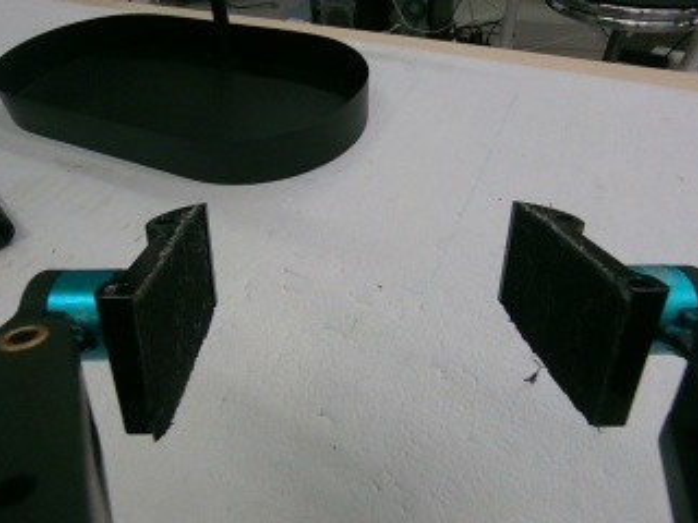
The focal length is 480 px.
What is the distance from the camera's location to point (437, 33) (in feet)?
5.474

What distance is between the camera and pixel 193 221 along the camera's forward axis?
97mm

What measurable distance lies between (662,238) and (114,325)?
24.7cm

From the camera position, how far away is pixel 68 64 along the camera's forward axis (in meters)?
0.402

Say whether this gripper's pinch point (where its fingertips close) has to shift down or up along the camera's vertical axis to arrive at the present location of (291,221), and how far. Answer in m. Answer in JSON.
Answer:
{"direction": "up", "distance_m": 0.028}

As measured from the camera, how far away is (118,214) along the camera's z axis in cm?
25.6

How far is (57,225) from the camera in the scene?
25.2 centimetres

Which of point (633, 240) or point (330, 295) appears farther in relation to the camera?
point (633, 240)

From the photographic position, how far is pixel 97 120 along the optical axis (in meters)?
0.280

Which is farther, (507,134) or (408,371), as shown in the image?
(507,134)

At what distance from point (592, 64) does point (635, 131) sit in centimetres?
10.5

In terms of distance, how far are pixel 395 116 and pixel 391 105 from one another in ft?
0.049

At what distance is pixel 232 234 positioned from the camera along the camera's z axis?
0.242 m

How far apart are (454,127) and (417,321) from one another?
0.161m

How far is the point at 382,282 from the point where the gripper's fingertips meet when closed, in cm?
10.6

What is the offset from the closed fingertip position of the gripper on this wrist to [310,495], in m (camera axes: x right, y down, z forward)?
(-0.014, 0.070, 0.040)

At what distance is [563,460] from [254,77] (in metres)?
0.333

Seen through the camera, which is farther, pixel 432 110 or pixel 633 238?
pixel 432 110

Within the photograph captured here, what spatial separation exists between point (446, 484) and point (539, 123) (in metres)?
0.242

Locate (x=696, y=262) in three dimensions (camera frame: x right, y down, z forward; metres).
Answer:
(0.156, 0.000, 0.222)

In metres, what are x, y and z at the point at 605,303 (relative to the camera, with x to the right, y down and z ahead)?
(0.041, 0.007, 0.078)

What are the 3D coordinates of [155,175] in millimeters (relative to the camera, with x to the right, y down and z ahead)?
(-118, -53, 282)

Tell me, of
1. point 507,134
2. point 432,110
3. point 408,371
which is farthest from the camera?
point 432,110

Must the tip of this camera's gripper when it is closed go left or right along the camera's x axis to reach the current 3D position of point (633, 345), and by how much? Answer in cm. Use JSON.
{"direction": "right", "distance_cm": 4.2}

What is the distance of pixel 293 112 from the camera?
1.081ft

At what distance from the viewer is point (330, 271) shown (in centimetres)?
22.3

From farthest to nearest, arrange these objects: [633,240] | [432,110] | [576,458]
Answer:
[432,110] > [633,240] > [576,458]
